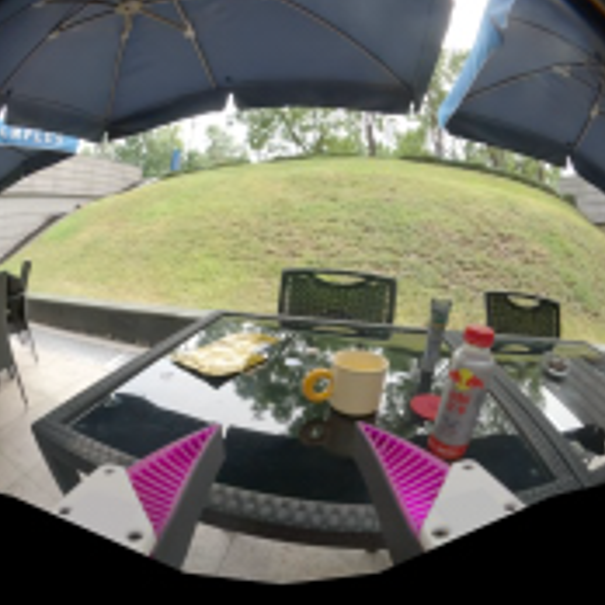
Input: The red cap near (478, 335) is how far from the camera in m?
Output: 0.34
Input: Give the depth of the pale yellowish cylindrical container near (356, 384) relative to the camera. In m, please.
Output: 0.44
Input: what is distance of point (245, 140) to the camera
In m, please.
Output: 4.46
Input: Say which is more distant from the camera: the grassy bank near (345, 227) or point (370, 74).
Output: grassy bank near (345, 227)
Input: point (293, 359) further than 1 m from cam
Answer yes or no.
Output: No.
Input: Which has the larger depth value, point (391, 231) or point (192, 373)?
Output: point (391, 231)
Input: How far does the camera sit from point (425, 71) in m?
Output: 1.18
